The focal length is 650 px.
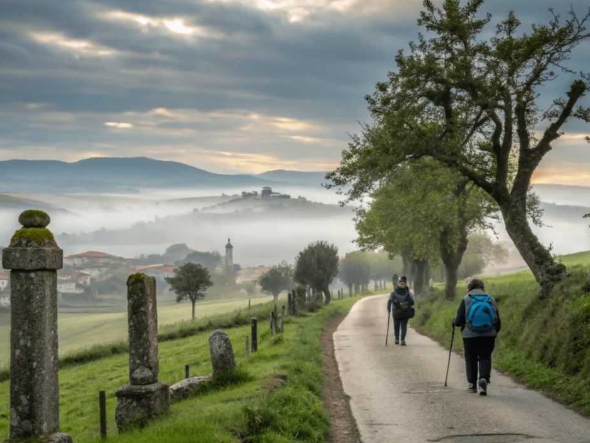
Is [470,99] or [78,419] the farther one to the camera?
[470,99]

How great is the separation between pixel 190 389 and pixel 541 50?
16.2 m

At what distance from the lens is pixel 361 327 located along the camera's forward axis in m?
32.8

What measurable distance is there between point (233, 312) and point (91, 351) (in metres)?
14.7

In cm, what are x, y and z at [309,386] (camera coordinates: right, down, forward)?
(33, 369, 1468)

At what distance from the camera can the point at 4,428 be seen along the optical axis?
21.1 metres

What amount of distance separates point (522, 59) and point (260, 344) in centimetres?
1442

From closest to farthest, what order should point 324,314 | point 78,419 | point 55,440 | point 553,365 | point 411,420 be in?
point 55,440 → point 411,420 → point 553,365 → point 78,419 → point 324,314

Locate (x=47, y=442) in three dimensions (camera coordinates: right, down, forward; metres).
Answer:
(-3.23, 2.88, 8.57)

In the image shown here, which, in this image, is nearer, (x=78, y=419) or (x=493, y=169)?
(x=78, y=419)

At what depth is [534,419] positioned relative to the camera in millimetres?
11061

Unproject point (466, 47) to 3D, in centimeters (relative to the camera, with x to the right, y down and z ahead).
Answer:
(608, -617, 2316)

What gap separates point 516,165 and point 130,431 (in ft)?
116

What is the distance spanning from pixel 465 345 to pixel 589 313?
3.53m

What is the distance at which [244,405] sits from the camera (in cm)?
1083

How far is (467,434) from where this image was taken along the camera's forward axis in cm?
1034

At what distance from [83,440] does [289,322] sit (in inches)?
927

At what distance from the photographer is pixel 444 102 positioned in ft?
79.0

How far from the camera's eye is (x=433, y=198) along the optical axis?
31.8 metres

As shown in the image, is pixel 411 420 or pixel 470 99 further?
pixel 470 99

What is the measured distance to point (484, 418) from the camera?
11328 mm

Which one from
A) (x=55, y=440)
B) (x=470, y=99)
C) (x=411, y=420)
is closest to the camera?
(x=55, y=440)

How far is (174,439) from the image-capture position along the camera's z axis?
30.2ft
